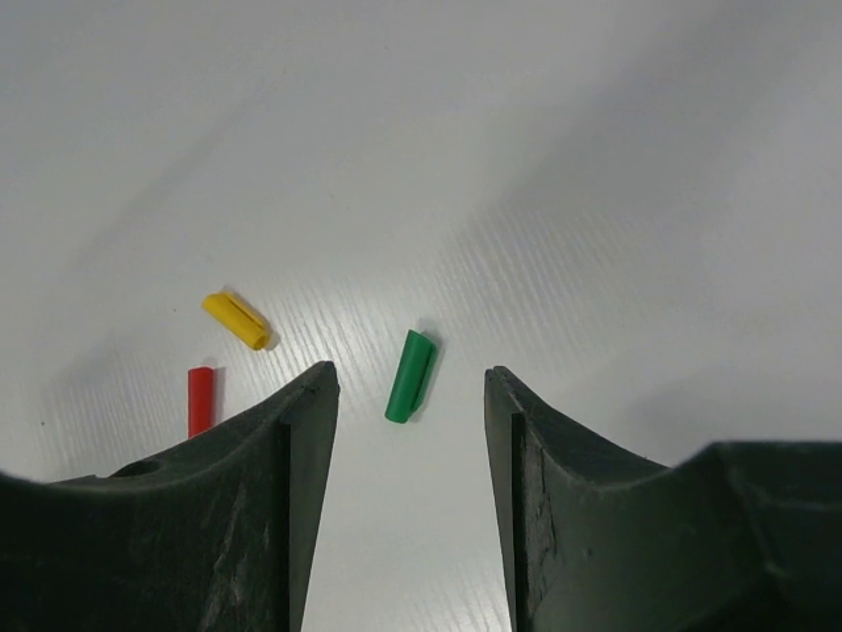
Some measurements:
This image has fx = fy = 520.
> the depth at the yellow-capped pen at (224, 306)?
27.3 centimeters
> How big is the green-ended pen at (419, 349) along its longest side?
4.1 centimeters
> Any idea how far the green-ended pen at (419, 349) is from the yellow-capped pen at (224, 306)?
11.3 centimeters
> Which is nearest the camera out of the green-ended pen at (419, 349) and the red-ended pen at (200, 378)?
the green-ended pen
